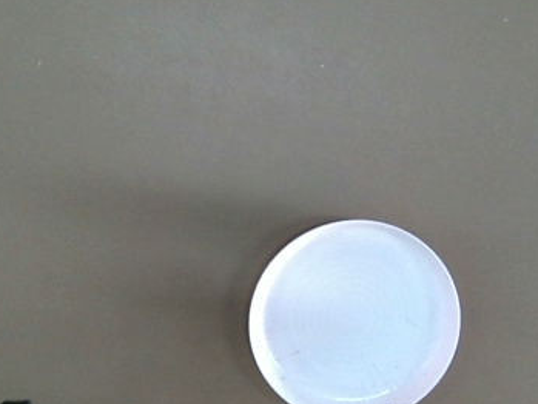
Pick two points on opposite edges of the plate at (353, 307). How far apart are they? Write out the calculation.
Actual span ~ 18.5 cm
Edges: (250, 321), (460, 321)
Span in the image = 460 - 250 = 210 px
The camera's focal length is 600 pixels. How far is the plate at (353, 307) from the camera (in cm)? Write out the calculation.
Distance = focal length * actual span / span in the image = 600 * 18.5 / 210 = 52.9 cm
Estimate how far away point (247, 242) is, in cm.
52.9
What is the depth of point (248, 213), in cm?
52.5
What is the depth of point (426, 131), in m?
0.517
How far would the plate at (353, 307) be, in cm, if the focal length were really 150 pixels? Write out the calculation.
Distance = focal length * actual span / span in the image = 150 * 18.5 / 210 = 13.2 cm
